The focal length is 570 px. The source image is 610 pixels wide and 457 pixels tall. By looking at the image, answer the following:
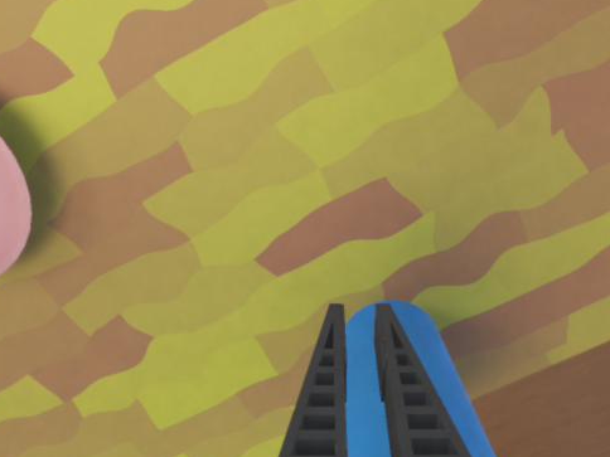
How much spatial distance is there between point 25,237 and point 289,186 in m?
0.114

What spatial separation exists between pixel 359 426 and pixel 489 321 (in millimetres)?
109

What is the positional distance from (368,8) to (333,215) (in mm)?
91

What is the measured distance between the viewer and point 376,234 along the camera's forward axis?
0.267 metres

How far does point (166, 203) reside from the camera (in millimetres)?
264

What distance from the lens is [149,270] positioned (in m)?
0.280

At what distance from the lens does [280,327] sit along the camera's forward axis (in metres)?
0.293

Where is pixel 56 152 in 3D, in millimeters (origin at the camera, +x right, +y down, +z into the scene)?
(-108, -33, 255)

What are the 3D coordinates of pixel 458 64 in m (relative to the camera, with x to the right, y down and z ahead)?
(0.063, -0.067, 0.231)

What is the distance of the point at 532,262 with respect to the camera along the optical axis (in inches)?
10.68

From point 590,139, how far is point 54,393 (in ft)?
0.973

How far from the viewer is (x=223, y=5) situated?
224mm

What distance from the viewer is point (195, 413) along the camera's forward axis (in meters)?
0.321

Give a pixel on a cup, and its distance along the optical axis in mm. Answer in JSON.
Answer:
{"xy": [371, 413], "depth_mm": 212}

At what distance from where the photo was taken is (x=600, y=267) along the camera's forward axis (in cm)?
27.1
